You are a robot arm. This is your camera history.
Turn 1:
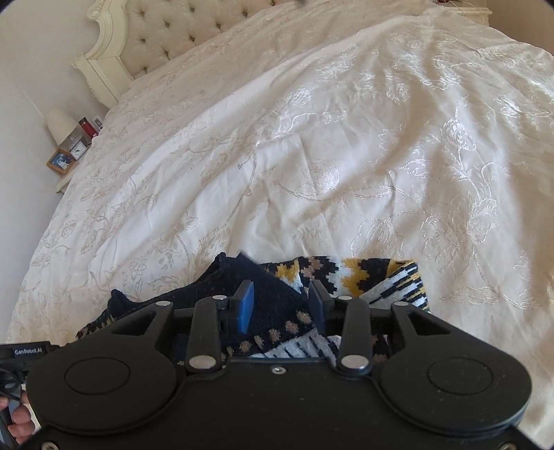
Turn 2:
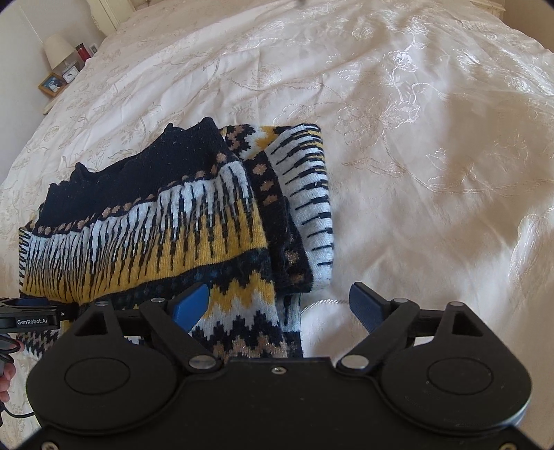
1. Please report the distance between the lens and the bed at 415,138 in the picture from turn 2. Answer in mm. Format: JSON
{"result_mm": 206}
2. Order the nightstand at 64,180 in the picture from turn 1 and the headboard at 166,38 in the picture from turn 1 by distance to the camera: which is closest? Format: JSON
{"result": "headboard"}
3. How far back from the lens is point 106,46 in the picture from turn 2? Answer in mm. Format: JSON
{"result_mm": 769}
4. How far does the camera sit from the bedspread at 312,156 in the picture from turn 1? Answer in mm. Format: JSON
{"result_mm": 307}
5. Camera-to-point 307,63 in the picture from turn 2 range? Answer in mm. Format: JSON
{"result_mm": 304}
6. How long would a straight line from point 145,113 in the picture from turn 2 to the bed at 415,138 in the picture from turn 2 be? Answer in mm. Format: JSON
{"result_mm": 371}
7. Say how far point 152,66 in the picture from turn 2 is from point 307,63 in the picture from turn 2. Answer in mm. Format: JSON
{"result_mm": 388}
